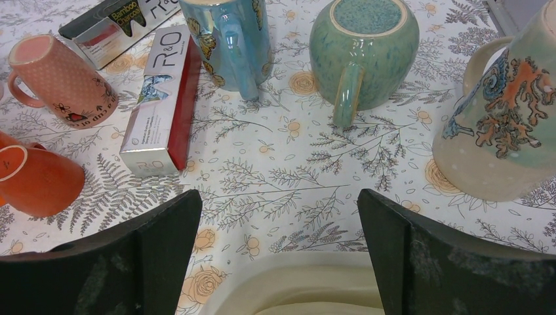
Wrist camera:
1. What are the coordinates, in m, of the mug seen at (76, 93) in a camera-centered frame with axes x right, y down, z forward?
(-0.220, -0.072, 0.302)
